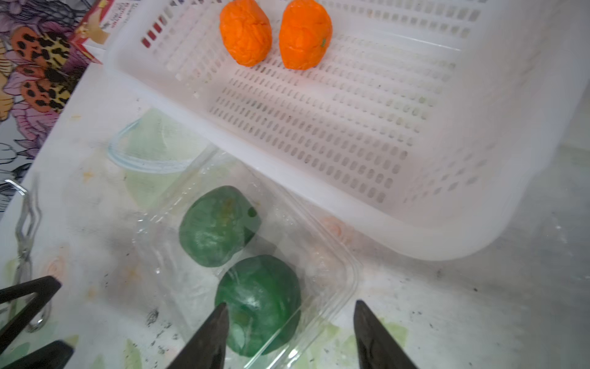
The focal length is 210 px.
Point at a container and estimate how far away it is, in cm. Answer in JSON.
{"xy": [293, 239], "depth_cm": 22.2}
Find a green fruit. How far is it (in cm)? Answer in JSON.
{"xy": [259, 288], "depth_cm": 16.4}
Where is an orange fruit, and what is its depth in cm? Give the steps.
Pixel: (244, 26)
Opposite edges: (222, 39), (270, 25)
Span in the image = √((270 − 222)² + (39 − 25)²) = 50 px
Real span ≈ 6.4 cm
Distance = focal length × real span / span in the image = 210 × 6.4 / 50 = 26.9 cm
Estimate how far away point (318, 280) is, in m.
0.206
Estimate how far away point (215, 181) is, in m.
0.268
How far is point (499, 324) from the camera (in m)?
0.165
